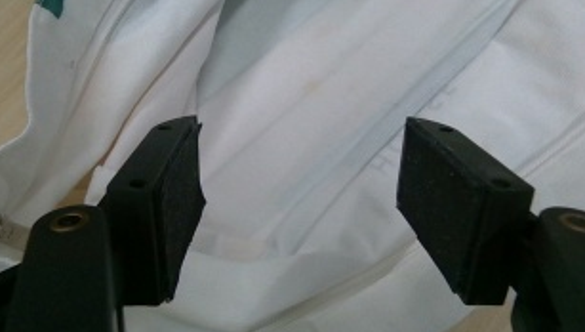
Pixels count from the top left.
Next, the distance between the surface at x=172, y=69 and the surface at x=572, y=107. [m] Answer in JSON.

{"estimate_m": 0.167}

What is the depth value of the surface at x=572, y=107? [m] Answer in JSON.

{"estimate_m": 0.167}

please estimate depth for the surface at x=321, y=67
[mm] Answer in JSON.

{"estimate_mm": 211}

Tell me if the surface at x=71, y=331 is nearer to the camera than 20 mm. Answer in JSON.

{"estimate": false}

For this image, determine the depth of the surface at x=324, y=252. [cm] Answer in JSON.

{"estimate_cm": 14.9}

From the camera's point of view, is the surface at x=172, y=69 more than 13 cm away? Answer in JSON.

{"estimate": true}

